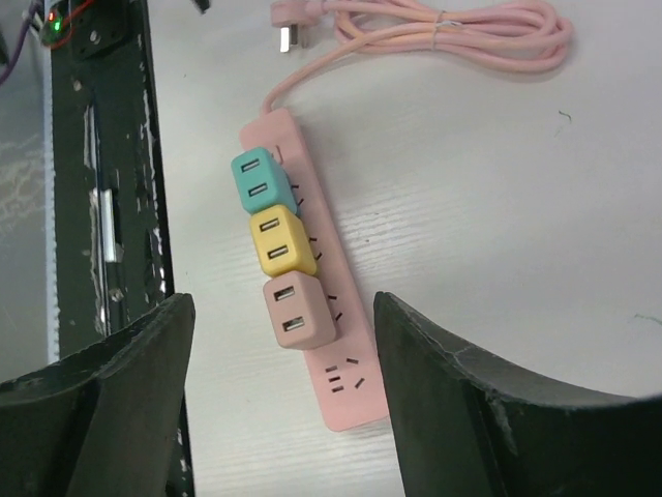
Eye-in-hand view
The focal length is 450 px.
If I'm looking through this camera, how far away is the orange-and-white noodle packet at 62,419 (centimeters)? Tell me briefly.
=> I can't find the orange-and-white noodle packet in this picture.
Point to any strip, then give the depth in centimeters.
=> 347,389, 27.4 cm
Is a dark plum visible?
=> No.
